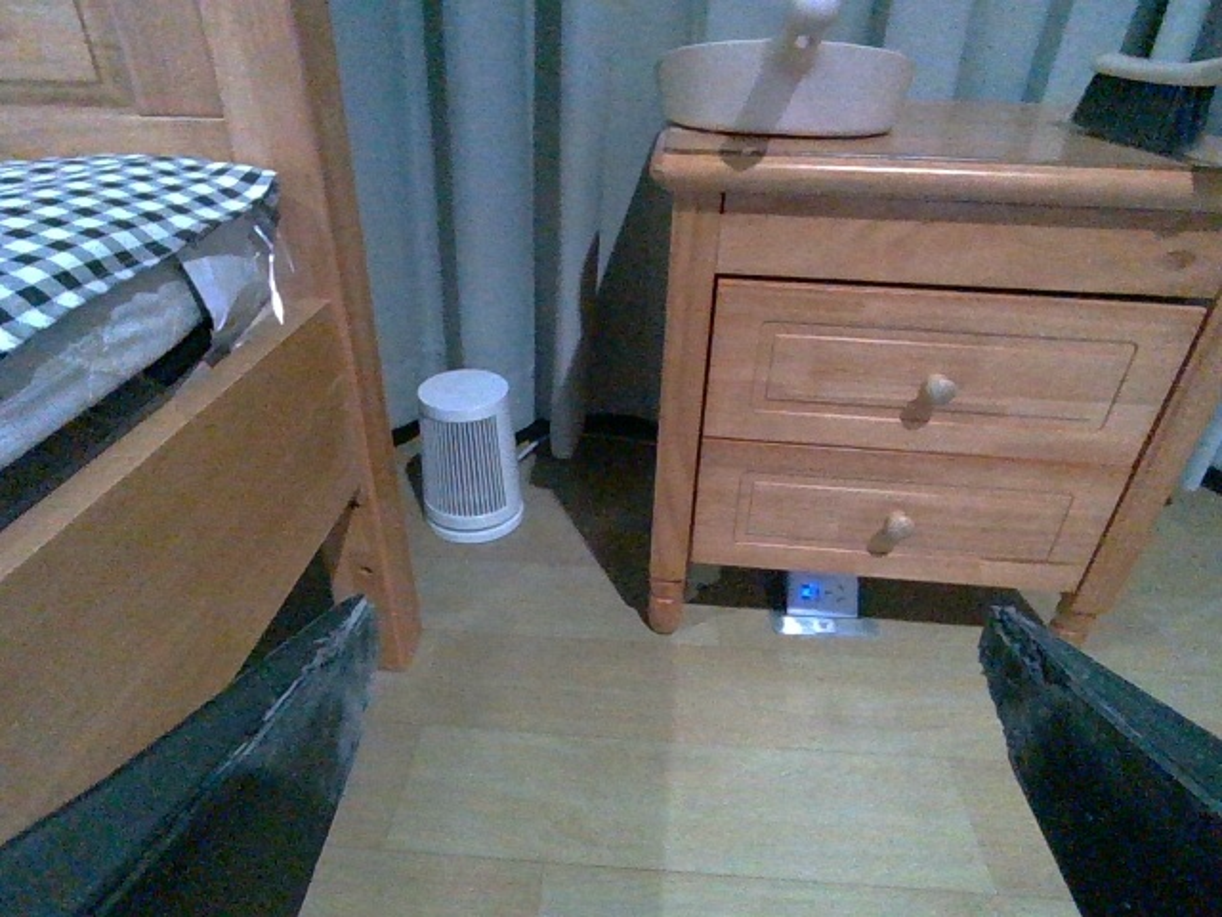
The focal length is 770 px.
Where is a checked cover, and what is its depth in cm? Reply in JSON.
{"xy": [90, 220], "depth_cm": 38.4}
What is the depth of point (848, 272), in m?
0.598
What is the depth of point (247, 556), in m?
0.451
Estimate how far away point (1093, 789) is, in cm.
7.9
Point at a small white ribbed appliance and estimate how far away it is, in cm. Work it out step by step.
Position in the image: (472, 491)
Edges: (466, 369), (475, 541)
Apparent size = √((475 - 466)² + (541 - 369)²) = 172 px
Physical size ≈ 21.6 cm
Depth = focal length · physical size / apparent size = 770 · 21.6 / 172 = 96.7 cm
